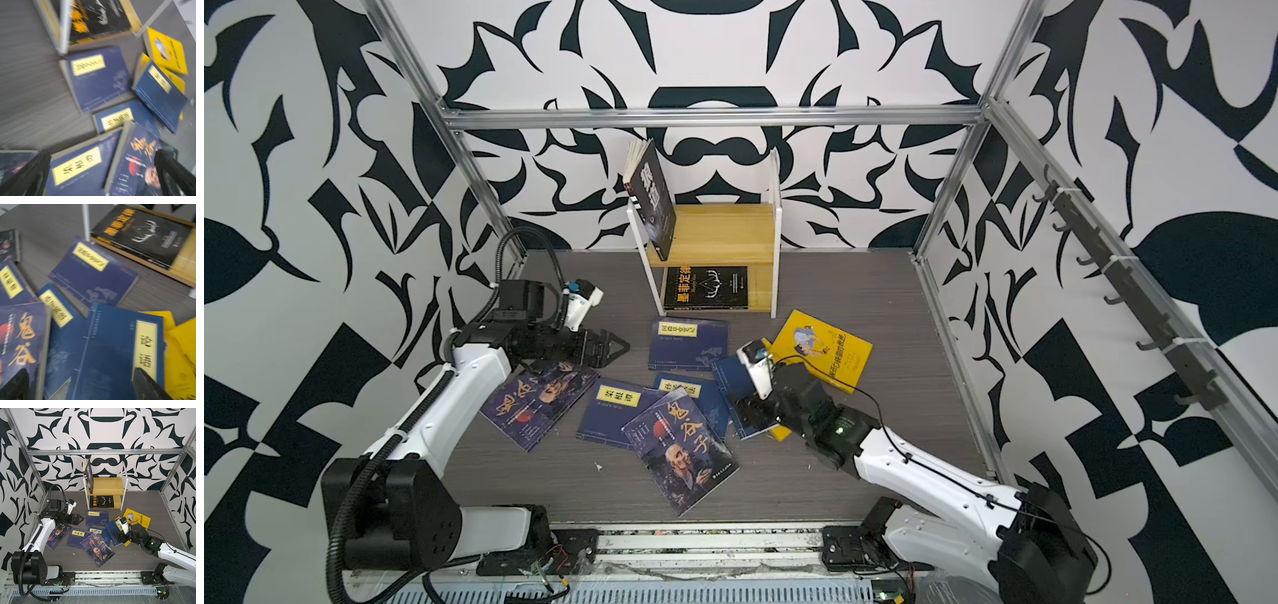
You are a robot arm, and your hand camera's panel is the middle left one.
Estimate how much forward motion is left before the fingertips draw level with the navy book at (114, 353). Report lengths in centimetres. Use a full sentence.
Ignoring sideways offset, the navy book at (114, 353) is ahead of the fingertips along the gripper's axis by 9.3cm.

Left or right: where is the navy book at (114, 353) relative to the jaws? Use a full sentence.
The side of the gripper that the navy book at (114, 353) is on is the right.

